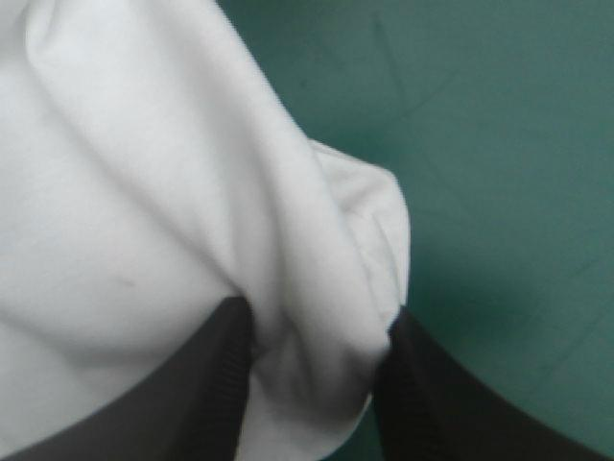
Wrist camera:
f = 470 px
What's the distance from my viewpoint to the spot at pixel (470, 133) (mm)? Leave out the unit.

116

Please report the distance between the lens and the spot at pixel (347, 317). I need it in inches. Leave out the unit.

4.3

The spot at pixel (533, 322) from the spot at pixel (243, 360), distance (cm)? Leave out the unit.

7.4

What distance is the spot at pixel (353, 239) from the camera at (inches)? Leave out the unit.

4.4

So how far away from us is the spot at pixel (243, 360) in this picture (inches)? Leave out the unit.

4.3

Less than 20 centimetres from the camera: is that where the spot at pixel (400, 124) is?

yes

